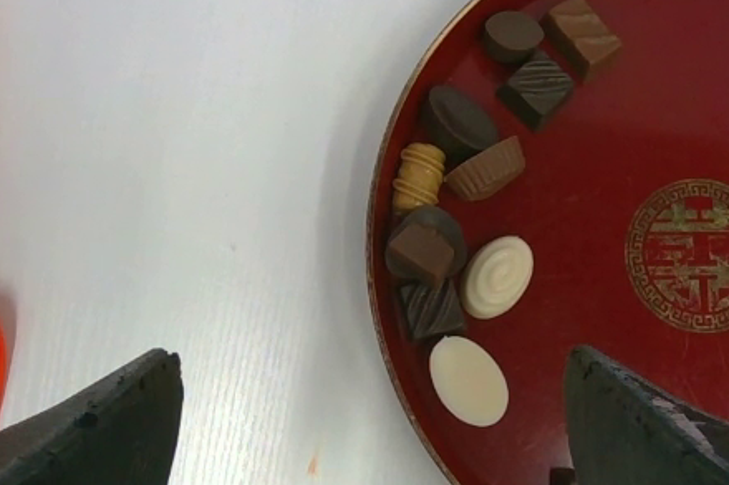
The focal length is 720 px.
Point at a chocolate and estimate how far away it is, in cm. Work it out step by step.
Location: (535, 88)
Edge pixels: (515, 113), (560, 67)
Apparent size = sqrt((560 - 515)^2 + (113 - 67)^2) = 64 px
Actual size: about 2.8 cm
Depth = focal length * actual size / apparent size = 720 * 2.8 / 64 = 31.5 cm
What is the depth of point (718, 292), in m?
0.32
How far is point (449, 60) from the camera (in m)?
0.32
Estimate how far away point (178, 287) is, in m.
0.32
